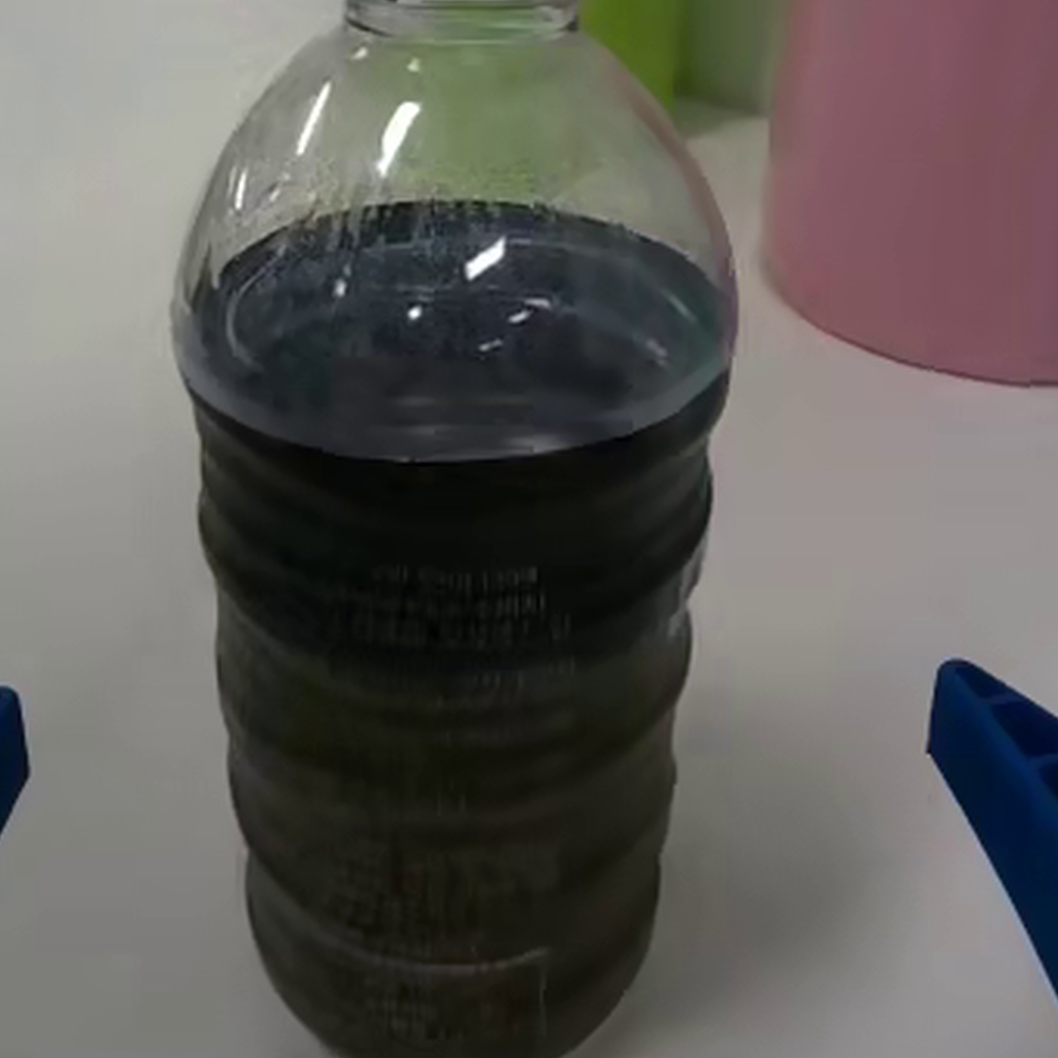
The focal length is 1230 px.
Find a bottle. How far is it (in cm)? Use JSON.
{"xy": [454, 352], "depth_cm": 12.5}
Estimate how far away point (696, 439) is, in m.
0.141
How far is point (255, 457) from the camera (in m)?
0.133
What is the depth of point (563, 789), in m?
0.154
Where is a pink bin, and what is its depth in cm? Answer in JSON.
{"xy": [1003, 79], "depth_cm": 32.6}
